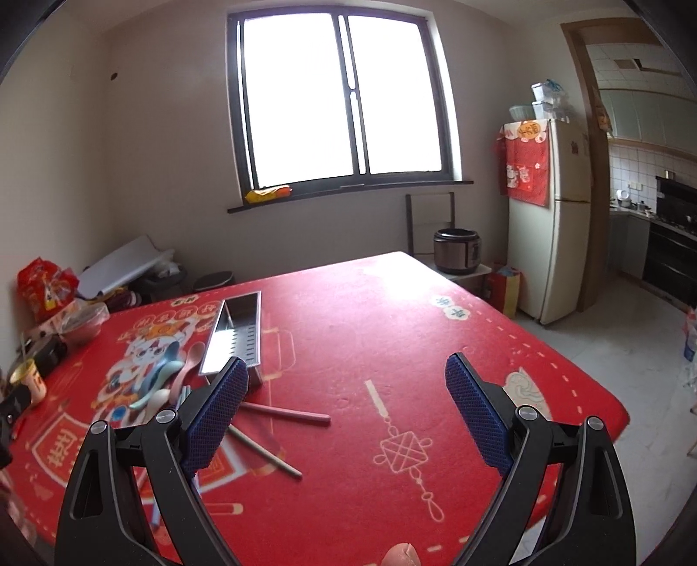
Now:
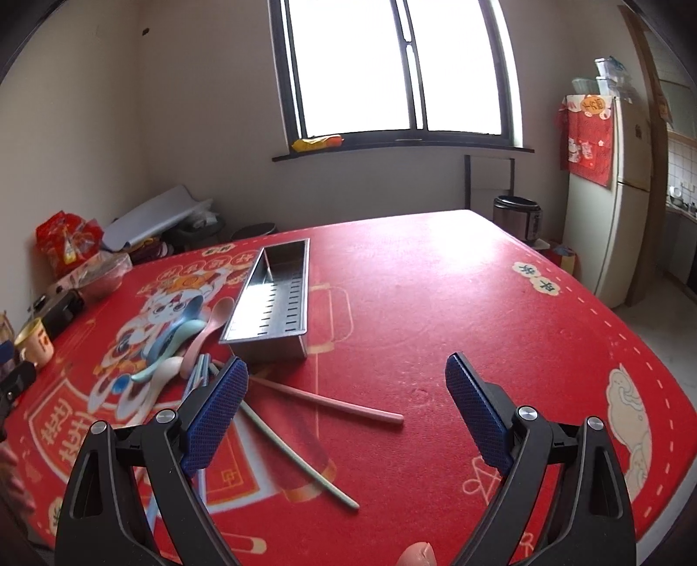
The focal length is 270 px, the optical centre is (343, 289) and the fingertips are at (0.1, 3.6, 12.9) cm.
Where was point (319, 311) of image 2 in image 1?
[270, 349]
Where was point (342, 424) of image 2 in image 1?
[288, 424]
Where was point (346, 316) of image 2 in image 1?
[290, 351]
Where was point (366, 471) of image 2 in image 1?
[305, 453]
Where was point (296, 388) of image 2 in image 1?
[256, 404]
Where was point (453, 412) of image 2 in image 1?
[367, 412]
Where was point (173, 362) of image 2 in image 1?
[162, 393]
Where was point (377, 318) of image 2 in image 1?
[313, 351]
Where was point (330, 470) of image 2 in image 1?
[281, 454]
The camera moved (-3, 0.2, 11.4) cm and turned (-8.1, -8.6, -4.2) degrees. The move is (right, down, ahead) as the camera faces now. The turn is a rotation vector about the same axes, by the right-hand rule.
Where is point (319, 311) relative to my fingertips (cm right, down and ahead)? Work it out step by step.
In image 1: (270, 349)
Lens distortion: small
With the camera's turn undone = (270, 349) rotated by (8.1, 8.6, 4.2) degrees = (311, 305)
Shift in x = 311 - 319 = -8 px, too small to triangulate
Depth ~ 36.6 cm
Right of the camera = (x - centre x) * depth / focal length = (319 - 343) * 36.6 / 270 = -3.3 cm
Down from the camera = (y - centre y) * depth / focal length = (311 - 289) * 36.6 / 270 = 3.0 cm
From the fingertips = (right, down, depth) - fingertips = (-3.3, 3.0, 36.6) - (0.1, 3.6, 12.9) = (-3.4, -0.6, 23.7) cm
Would the fingertips close on that exact spot? no
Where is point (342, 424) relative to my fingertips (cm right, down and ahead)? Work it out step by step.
In image 1: (288, 424)
Lens distortion: too large to triangulate
Depth ~ 21.1 cm
Right of the camera ~ -0.1 cm
Down from the camera ~ 11.6 cm
From the fingertips = (right, down, depth) - fingertips = (-0.1, 11.6, 21.1) - (0.1, 3.6, 12.9) = (-0.2, 8.0, 8.2) cm
Would the fingertips close on that exact spot? no
